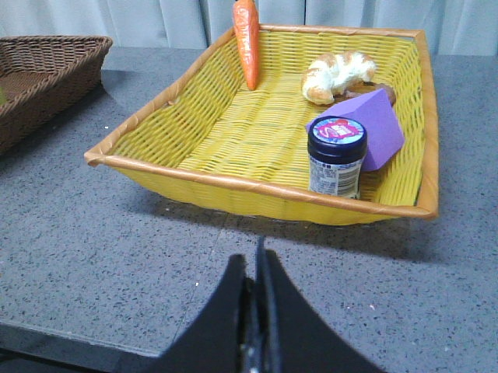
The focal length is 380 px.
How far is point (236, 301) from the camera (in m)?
0.09
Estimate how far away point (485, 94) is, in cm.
55.2
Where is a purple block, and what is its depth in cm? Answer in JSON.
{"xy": [370, 109], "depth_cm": 35.6}
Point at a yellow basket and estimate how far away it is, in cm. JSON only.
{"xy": [213, 144], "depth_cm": 46.2}
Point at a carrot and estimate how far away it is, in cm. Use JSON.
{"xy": [246, 19], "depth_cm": 56.0}
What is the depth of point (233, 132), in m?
0.48
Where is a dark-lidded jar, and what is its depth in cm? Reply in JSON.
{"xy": [336, 137], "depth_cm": 30.7}
